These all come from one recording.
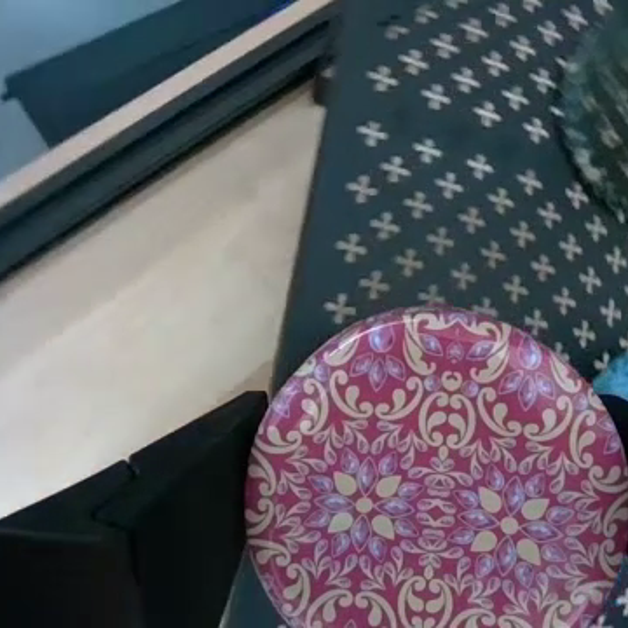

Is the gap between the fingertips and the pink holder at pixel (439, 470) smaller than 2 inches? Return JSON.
{"answer": true}
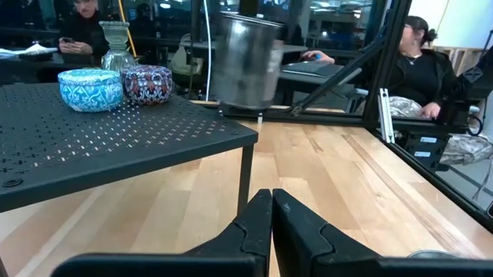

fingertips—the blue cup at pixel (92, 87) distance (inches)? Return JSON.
{"answer_in": 10.0}
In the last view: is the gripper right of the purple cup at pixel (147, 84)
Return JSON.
{"answer": true}
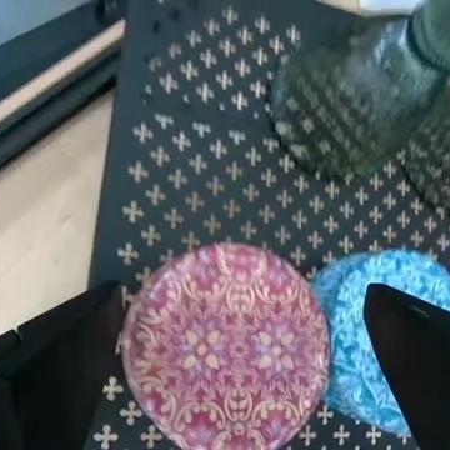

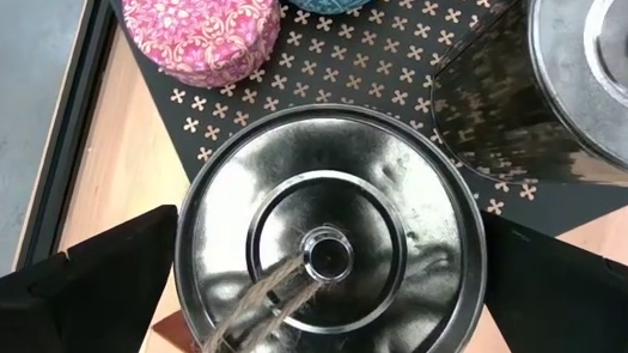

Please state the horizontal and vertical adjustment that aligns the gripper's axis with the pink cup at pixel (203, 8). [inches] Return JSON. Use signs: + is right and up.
{"right_in": -1.6, "up_in": 2.3}
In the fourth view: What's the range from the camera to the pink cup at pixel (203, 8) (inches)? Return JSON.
{"answer_in": 6.0}
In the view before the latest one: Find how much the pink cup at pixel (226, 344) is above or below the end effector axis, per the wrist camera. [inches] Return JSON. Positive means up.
{"up_in": -0.6}
